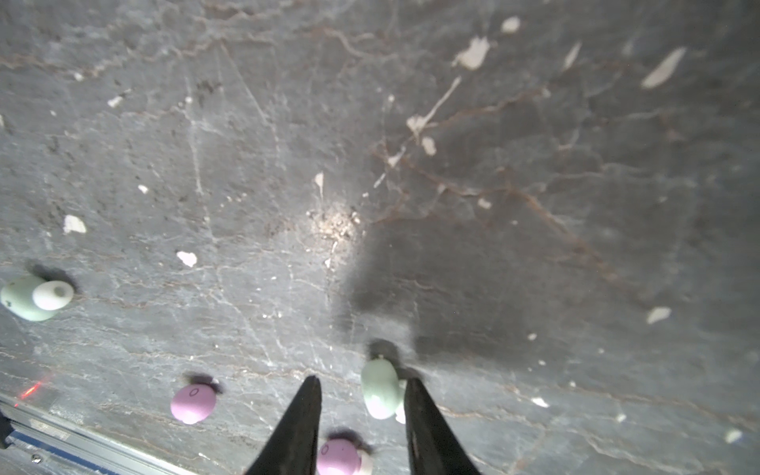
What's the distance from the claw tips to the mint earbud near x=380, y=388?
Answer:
0.9 centimetres
